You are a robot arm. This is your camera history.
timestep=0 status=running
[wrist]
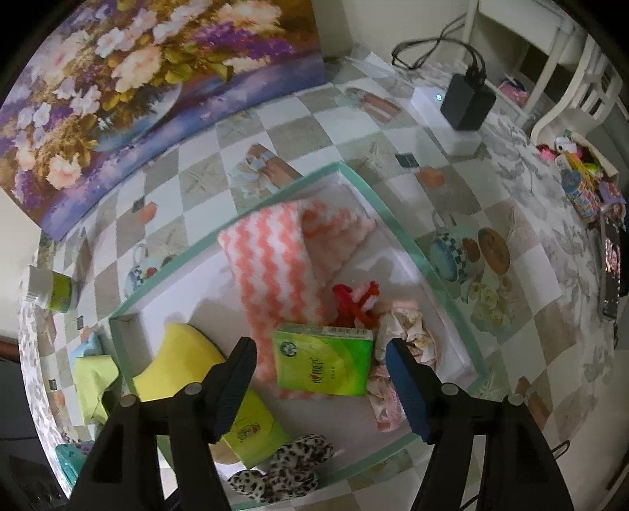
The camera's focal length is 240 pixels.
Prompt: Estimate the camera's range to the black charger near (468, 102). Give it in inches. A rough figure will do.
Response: 7 inches, roughly.

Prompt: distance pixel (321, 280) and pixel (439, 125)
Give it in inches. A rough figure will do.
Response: About 10 inches apart.

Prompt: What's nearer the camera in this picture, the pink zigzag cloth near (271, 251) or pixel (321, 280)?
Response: the pink zigzag cloth near (271, 251)

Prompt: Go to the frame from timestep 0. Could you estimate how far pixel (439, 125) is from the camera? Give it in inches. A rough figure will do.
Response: Roughly 9 inches from the viewpoint.

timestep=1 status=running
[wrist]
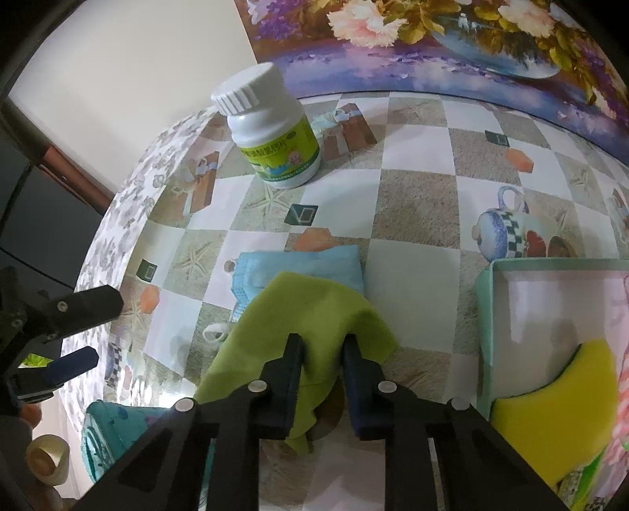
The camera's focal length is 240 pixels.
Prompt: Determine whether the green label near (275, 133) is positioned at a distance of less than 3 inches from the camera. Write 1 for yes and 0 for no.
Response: 0

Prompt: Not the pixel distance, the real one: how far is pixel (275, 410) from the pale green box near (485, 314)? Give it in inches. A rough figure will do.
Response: Around 4 inches, point to point.

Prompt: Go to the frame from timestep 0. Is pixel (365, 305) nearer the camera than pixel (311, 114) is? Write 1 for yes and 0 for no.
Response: 1

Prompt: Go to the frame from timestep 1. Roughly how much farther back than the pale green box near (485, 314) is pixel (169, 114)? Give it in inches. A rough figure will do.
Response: Around 12 inches, I think.

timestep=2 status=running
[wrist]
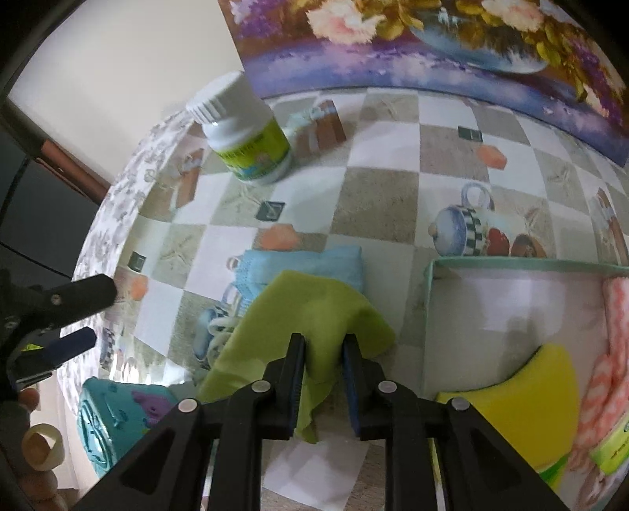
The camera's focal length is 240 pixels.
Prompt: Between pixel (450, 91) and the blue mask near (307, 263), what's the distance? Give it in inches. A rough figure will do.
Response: 11 inches or so.

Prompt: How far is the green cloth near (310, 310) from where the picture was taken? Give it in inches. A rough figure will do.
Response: Its depth is about 5 inches.

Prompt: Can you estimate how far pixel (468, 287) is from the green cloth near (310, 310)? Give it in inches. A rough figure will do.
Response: Around 4 inches.

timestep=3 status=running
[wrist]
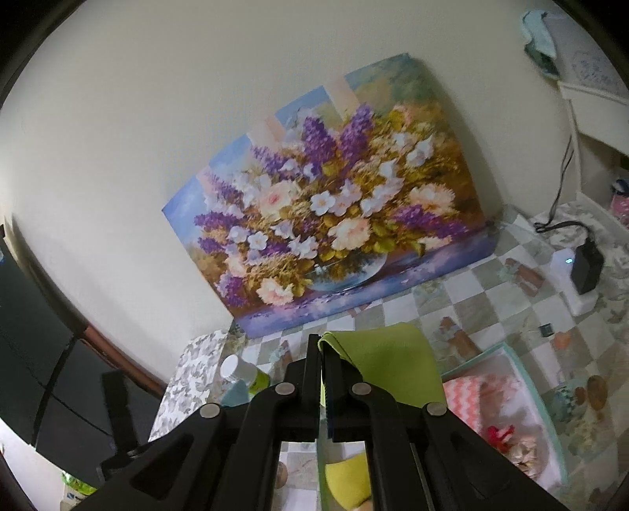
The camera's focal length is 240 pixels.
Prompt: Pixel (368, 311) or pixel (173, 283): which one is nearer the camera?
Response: Pixel (368, 311) sits closer.

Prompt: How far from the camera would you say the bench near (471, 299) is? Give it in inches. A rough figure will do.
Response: It's 14 inches away.

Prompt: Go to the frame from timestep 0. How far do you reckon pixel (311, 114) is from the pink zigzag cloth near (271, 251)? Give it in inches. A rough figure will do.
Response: Close to 9 inches.

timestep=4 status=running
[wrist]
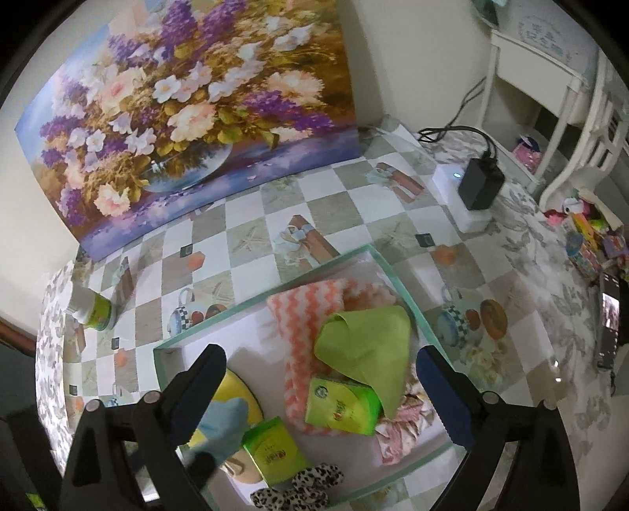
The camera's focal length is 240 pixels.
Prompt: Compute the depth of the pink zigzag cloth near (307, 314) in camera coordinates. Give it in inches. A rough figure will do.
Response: The camera is 8 inches from the pink zigzag cloth near (307, 314).

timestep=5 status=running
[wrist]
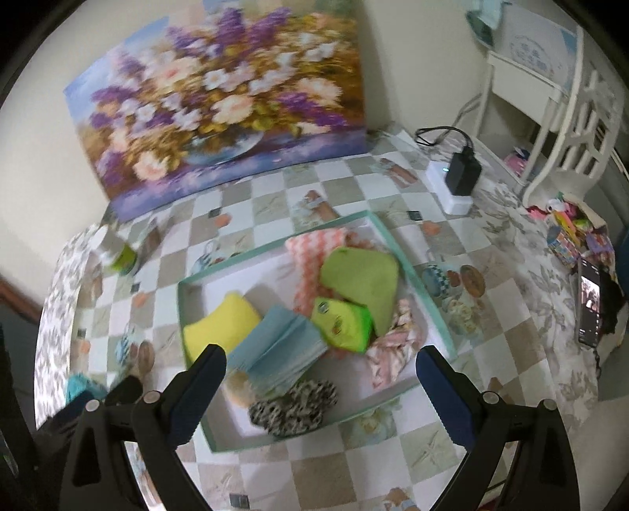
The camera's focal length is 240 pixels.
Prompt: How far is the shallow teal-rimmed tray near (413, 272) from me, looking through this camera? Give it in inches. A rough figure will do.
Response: 11 inches.

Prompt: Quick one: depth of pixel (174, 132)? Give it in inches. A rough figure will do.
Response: It's 13 inches away.

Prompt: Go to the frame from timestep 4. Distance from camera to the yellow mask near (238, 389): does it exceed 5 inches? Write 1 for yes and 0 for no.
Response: 1

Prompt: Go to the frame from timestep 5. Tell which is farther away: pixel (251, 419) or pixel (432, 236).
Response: Pixel (432, 236) sits farther back.

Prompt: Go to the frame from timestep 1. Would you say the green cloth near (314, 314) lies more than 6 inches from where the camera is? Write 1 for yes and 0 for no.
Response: 0

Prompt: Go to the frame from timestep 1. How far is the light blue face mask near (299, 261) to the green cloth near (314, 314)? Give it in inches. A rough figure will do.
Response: Approximately 2 inches.

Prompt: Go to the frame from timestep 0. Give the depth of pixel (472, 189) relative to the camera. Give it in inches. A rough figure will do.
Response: Approximately 9 inches.

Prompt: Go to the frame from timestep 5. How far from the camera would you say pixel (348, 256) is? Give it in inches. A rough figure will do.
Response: The depth is 10 inches.

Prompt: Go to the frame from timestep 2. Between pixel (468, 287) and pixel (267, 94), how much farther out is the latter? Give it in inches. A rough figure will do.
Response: My estimate is 6 inches.

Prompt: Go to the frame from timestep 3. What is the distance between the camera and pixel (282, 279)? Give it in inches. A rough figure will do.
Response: Around 20 inches.

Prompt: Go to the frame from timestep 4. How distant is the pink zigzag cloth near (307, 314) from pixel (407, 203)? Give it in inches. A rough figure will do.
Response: Around 9 inches, point to point.

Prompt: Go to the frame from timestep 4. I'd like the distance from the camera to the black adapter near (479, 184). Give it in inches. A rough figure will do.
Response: 9 inches.

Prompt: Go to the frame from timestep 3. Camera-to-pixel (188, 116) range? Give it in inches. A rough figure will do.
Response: Pixel (188, 116) sits about 15 inches away.

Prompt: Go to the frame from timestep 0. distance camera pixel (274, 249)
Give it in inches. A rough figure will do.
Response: Maybe 6 inches.

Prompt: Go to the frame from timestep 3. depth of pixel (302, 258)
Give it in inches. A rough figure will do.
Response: The depth is 18 inches.

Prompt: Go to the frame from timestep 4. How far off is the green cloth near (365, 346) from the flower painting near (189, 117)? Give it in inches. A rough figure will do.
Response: Looks like 15 inches.

